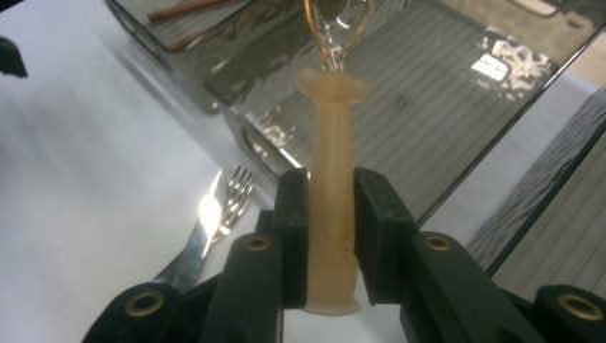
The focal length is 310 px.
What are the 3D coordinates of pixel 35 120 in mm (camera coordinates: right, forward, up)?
(-250, 288, 47)

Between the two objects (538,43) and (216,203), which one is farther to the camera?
(538,43)

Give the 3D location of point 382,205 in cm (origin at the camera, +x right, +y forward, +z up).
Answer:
(1.9, 7.5, -0.8)

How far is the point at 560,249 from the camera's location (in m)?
0.211

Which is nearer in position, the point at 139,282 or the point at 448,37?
the point at 139,282

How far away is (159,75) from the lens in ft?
0.995

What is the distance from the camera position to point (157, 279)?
218 millimetres

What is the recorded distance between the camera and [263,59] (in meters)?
0.225

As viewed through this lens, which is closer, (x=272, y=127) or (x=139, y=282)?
(x=139, y=282)

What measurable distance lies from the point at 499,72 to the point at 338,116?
0.885ft

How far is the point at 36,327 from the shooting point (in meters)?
0.212

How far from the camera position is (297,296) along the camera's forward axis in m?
0.073

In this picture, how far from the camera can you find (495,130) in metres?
0.256

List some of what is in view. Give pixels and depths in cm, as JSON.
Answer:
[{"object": "fork", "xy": [236, 195], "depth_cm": 24.5}, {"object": "knife", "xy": [203, 215], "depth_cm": 24.0}, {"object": "spoon", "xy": [332, 122], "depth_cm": 8.3}]

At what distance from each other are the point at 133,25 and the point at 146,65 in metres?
0.077

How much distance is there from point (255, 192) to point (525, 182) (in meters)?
0.206

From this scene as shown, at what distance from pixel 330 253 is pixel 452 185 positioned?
7.32 inches

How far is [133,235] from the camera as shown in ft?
0.775
